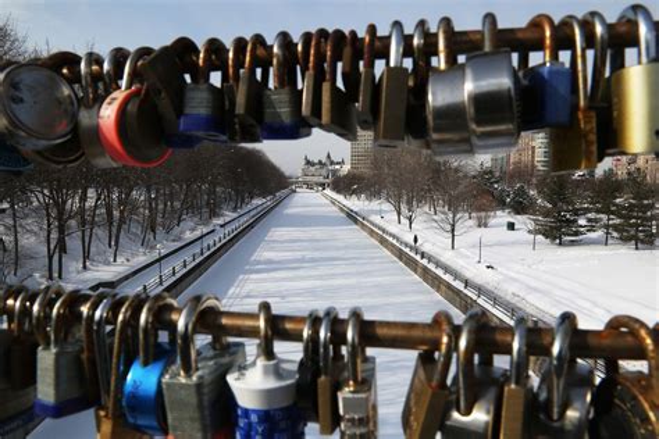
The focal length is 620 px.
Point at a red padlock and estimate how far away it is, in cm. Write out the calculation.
Location: (132, 107)
Endpoints: (131, 53), (136, 166)
Apparent span = √((136 − 131)² + (166 − 53)²) = 113 px
Real span ≈ 7.1 cm
Distance = focal length × real span / apparent span = 620 × 7.1 / 113 = 39.0 cm
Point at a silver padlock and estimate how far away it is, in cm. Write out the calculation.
Location: (491, 95)
Endpoints: (488, 13), (495, 150)
Apparent span = √((495 − 488)² + (150 − 13)²) = 137 px
Real span ≈ 7.1 cm
Distance = focal length × real span / apparent span = 620 × 7.1 / 137 = 32.1 cm
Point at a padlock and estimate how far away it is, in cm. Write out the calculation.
Location: (583, 125)
Endpoints: (573, 170), (577, 18)
Apparent span = √((577 − 573)² + (170 − 18)²) = 152 px
Real span ≈ 8.4 cm
Distance = focal length × real span / apparent span = 620 × 8.4 / 152 = 34.3 cm
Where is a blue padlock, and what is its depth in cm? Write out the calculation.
Location: (547, 85)
Endpoints: (545, 127), (547, 15)
Apparent span = √((547 − 545)² + (127 − 15)²) = 112 px
Real span ≈ 6.0 cm
Distance = focal length × real span / apparent span = 620 × 6.0 / 112 = 33.2 cm
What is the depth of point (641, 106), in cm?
32.4
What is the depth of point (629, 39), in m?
0.347
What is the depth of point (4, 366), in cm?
42.2
